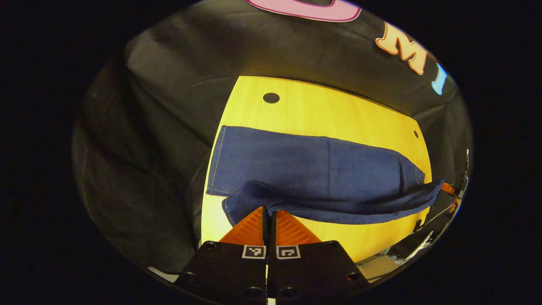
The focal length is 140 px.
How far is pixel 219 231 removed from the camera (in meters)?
0.239

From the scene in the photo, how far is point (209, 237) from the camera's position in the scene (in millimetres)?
228

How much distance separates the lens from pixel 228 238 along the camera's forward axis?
0.250ft

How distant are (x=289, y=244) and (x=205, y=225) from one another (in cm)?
25.8

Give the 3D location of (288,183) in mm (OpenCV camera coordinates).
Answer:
(38, 70, 285)

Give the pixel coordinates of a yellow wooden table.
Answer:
[322,106]

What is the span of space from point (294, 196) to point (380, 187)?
279mm

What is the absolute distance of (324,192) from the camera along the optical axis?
28.4cm

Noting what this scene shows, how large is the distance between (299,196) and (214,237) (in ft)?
0.729

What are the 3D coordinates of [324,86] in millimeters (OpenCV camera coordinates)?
(205, -299, 428)

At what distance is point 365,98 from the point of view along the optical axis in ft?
1.434

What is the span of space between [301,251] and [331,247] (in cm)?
1.9

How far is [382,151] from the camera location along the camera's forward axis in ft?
1.121

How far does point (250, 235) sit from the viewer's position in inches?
3.27

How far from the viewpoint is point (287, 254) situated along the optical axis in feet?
0.187
